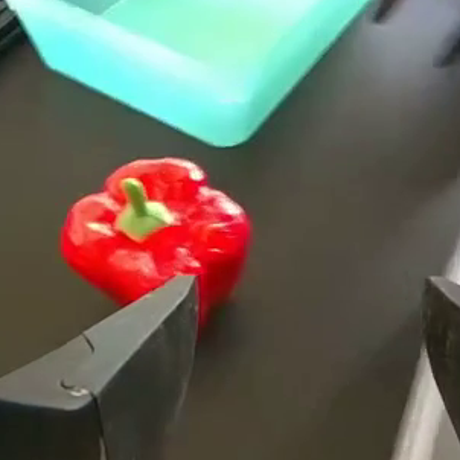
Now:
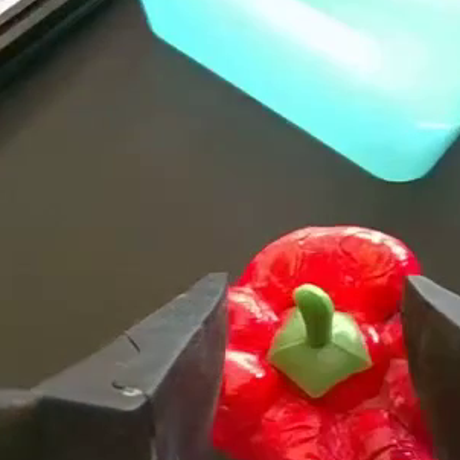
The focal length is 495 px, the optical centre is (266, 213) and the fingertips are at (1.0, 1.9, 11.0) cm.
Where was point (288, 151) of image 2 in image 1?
[150, 136]
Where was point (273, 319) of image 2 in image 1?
[118, 208]
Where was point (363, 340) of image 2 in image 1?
[168, 212]
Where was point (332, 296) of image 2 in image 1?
[149, 189]
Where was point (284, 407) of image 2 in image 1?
[121, 248]
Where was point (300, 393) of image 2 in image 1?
[132, 241]
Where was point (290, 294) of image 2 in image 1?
[124, 195]
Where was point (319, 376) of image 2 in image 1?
[141, 231]
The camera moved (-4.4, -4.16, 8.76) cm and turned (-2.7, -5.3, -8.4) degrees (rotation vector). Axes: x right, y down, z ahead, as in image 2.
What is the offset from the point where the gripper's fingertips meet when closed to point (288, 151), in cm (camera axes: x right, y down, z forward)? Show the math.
Match in image 1: (150, 136)
Lens distortion: small
Corrected for the turn = (150, 136) rotated by (2.7, 5.3, 8.4) degrees = (210, 101)
Shift in x = 210 - 288 = -78 px
Pixels from centre = 210 - 266 = -56 px
Depth = (focal length * move right - pixels from centre * move ahead) / shift = (495 * (-4.4) - (-56) * 8.76) / (-78) = (-2178 - (-490.56)) / (-78) = -1687.44 / (-78) = 21.6 cm
Right of the camera = (x - centre x) * depth / focal length = (288 - 266) * 21.6 / 495 = 1.0 cm
Down from the camera = (y - centre y) * depth / focal length = (151 - 213) * 21.6 / 495 = -2.7 cm
Offset = (right, down, depth) - fingertips = (1.0, -2.7, 21.6) - (1.0, 1.9, 11.0) = (0.0, -4.6, 10.6) cm
Between the fingers? no
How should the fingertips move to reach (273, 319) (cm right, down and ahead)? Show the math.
Match in image 1: (118, 208)
Lens distortion: small
Corrected for the turn = (118, 208) rotated by (2.7, 5.3, 8.4) degrees = (170, 167)
Shift in y = 167 - 319 = -152 px
Pixels from centre = 167 - 213 = -46 px
Depth = (focal length * move down - pixels from centre * move ahead) / shift = (495 * (-4.16) - (-46) * 8.76) / (-152) = (-2059.2 - (-402.96)) / (-152) = -1656.24 / (-152) = 10.9 cm
Right of the camera = (x - centre x) * depth / focal length = (273 - 266) * 10.9 / 495 = 0.2 cm
Down from the camera = (y - centre y) * depth / focal length = (319 - 213) * 10.9 / 495 = 2.3 cm
Offset = (right, down, depth) - fingertips = (0.2, 2.3, 10.9) - (1.0, 1.9, 11.0) = (-0.8, 0.4, -0.1) cm
Between the fingers? yes
